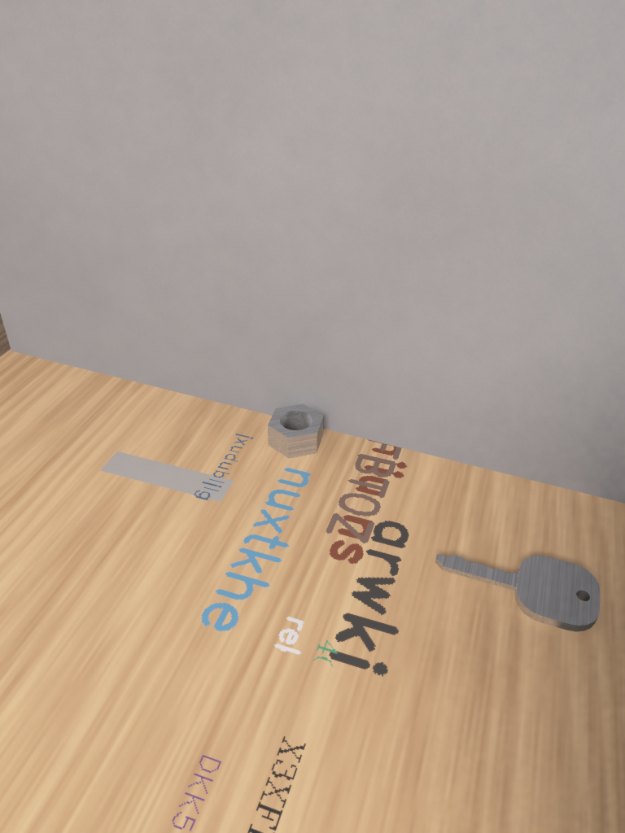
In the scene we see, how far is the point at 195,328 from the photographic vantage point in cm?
26.2

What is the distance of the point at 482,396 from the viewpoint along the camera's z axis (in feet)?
0.76

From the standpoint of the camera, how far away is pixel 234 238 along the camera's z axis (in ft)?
0.76

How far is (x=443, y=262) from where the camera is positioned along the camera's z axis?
0.21m

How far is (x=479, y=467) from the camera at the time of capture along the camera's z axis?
0.25 metres

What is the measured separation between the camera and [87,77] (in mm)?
218

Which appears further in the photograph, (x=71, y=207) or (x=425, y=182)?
(x=71, y=207)

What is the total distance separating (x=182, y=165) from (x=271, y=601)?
145mm

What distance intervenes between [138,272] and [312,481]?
10.4 centimetres

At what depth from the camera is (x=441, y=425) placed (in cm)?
24.6

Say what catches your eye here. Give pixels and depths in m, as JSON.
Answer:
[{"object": "key", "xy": [540, 589], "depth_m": 0.202}]

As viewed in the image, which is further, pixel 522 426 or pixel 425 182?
pixel 522 426

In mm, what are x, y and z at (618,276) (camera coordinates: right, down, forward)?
(89, -41, 194)

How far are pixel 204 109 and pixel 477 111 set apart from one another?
0.09 meters

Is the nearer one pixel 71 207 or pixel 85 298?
pixel 71 207

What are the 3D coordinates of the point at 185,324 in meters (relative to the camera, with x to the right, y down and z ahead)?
(-0.050, -0.036, 0.262)

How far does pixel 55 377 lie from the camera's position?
0.960 ft
